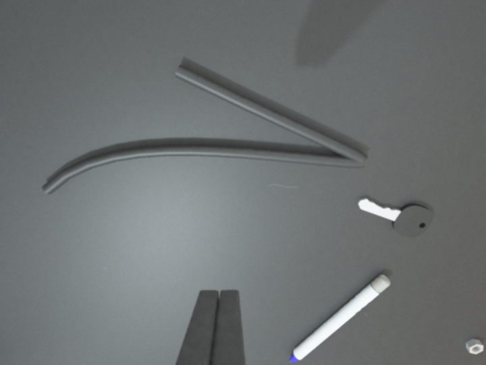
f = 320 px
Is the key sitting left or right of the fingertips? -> Right.
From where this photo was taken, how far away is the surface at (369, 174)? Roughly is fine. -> About 193mm.
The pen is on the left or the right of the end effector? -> Right.
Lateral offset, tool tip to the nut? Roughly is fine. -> 183mm right.
